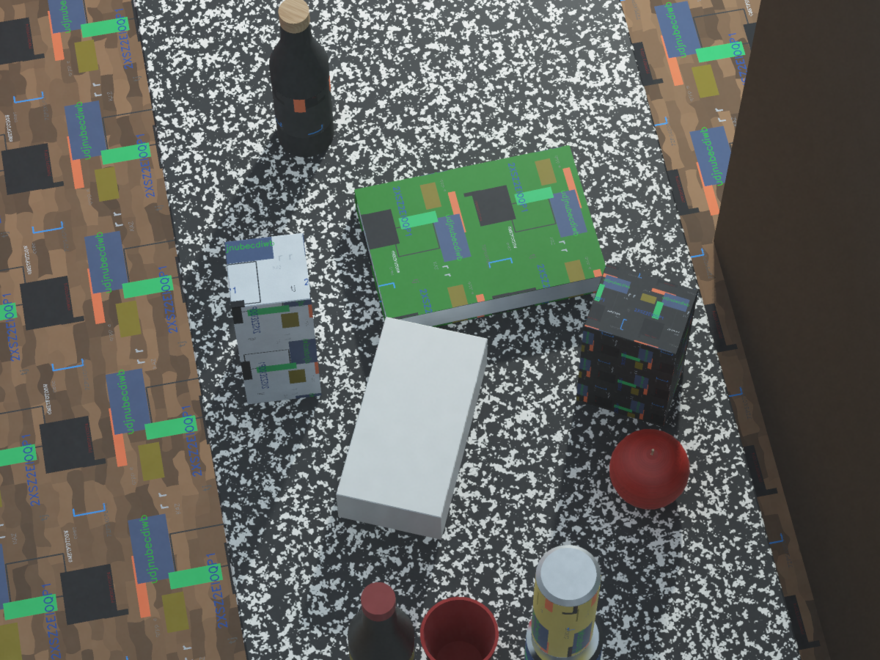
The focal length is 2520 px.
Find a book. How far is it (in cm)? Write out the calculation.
Pixel: (480, 239)
Edge pixels: (369, 263), (590, 216)
Span in pixels = √((590 - 369)² + (263 - 216)²) = 226 px
Physical span ≈ 23.1 cm
Depth = focal length × physical span / span in pixels = 2520 × 23.1 / 226 = 257.6 cm
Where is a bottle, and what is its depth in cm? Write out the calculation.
Pixel: (301, 84)
Edge pixels: (270, 81), (329, 75)
Span in pixels = √((329 - 270)² + (81 - 75)²) = 59 px
Physical span ≈ 6.0 cm
Depth = focal length × physical span / span in pixels = 2520 × 6.0 / 59 = 256.3 cm
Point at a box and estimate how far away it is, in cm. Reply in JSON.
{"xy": [635, 344], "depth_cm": 236.4}
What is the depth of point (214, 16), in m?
2.721
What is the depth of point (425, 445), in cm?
243.2
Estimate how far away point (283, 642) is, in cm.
240.4
